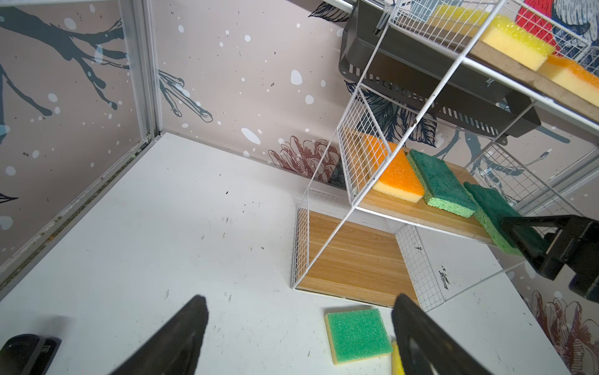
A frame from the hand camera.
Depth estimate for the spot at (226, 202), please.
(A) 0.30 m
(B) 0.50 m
(B)
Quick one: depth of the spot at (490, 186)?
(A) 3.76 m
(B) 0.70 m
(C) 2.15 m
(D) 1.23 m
(B)
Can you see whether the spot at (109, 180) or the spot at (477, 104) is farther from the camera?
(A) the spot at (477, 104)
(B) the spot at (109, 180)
(B)
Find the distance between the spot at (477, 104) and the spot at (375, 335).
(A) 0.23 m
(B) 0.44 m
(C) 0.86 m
(B)
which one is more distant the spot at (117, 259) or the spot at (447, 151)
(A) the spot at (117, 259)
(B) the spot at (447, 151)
(B)
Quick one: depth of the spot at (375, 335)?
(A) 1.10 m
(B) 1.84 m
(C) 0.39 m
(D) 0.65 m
(C)
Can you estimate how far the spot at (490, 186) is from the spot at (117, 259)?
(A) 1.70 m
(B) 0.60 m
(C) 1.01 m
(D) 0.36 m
(C)
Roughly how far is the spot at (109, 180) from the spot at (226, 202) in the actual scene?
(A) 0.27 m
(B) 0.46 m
(A)
